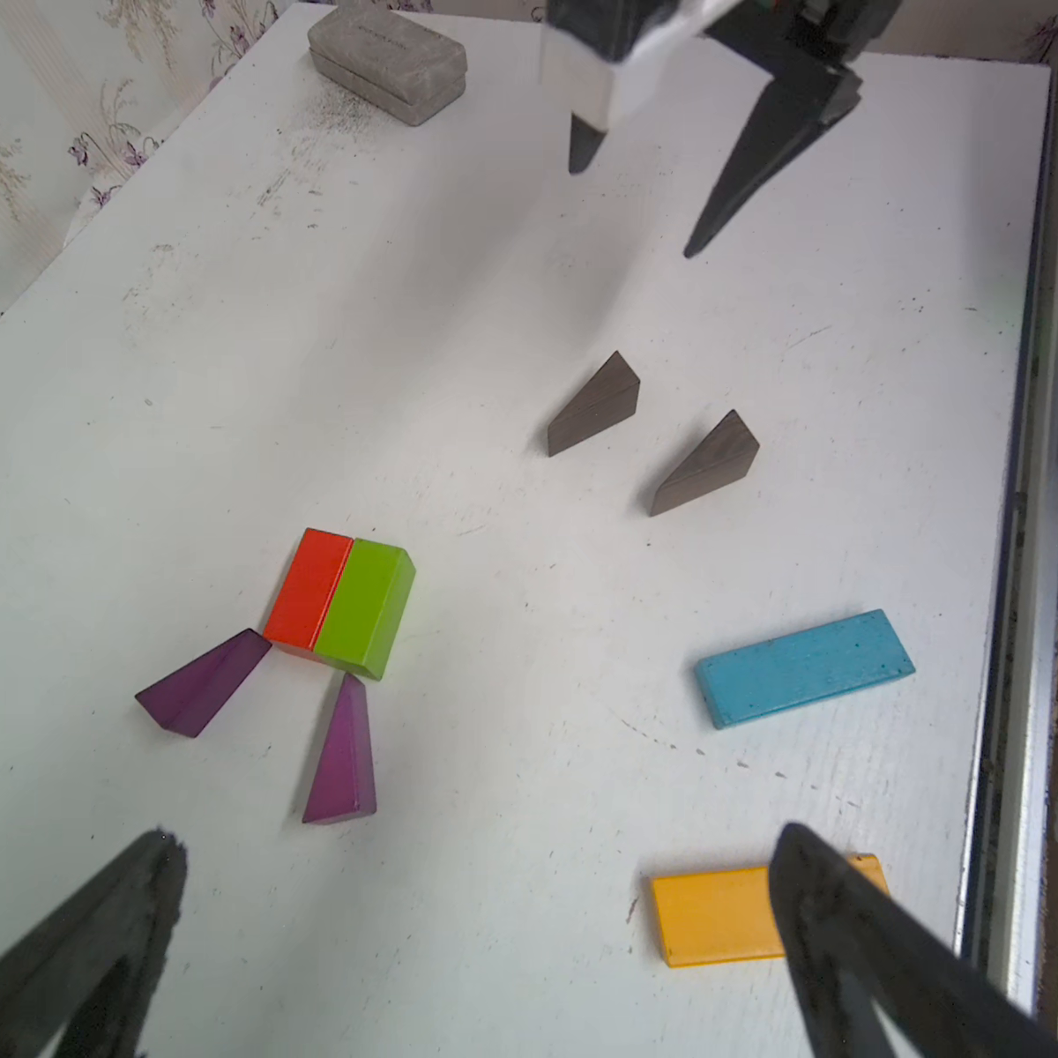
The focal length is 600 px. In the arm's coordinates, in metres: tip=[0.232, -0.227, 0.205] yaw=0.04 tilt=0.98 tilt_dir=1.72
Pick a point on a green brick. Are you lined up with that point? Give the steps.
Green brick: pixel (359, 629)
Where the gripper would land if lowered vertically: (546, 864)
Gap right in the picture ≈ -0.085 m
Gap up in the picture ≈ 0.096 m
Picture right, in the arm's axes = (cos(yaw), sin(yaw)) = (cos(0.04), sin(0.04)) = (0.999, 0.040)
Picture up, in the arm's axes = (-sin(yaw), cos(yaw)) = (-0.040, 0.999)
Move = gap right × picture right + gap up × picture up = -0.085 × (0.999, 0.040) + 0.096 × (-0.040, 0.999) = (-0.089, 0.093) m
New position = tip + move = (0.232, -0.227) + (-0.089, 0.093) = (0.143, -0.134) m
Length of the move = √((-0.089)² + 0.093²) = 0.129 m
Lined up (within 0.02 m)? 0.129 ≥ 0.02, so no
